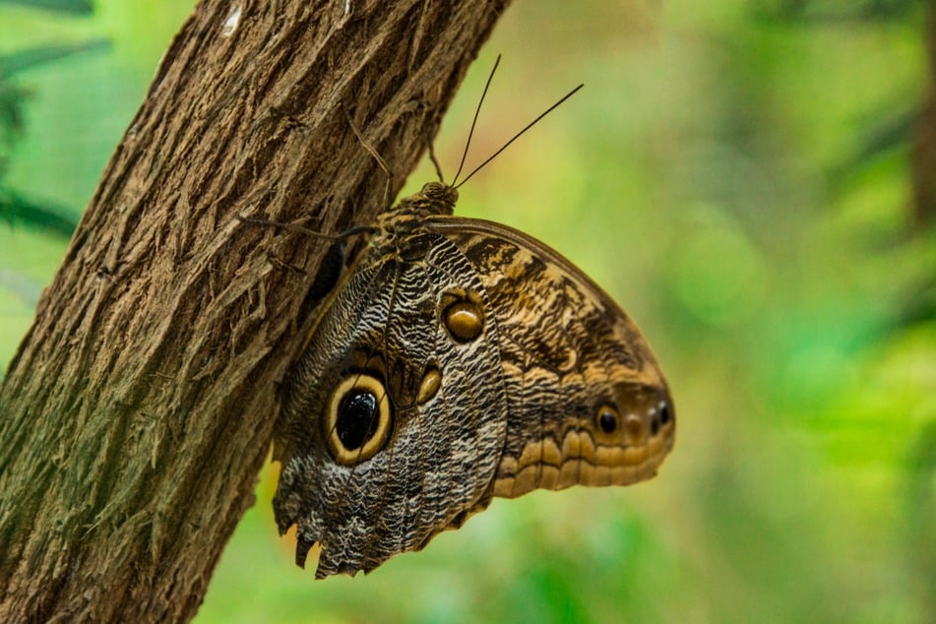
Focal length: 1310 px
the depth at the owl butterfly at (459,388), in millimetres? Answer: It's about 236 millimetres away.
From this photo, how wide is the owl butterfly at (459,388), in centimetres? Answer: Best guess: 6.8 centimetres.
